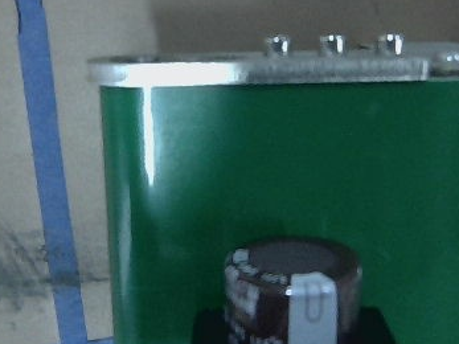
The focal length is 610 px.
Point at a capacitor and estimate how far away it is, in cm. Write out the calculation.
Pixel: (292, 289)
Opposite edges: (228, 339), (351, 339)
Span in pixels = 351 - 228 = 123 px
Actual span ≈ 2.7 cm
Distance from the camera = focal length · actual span / span in pixels = 610 · 2.7 / 123 = 13.4 cm
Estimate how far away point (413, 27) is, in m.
0.218
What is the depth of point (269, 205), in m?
0.154
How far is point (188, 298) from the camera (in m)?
0.157
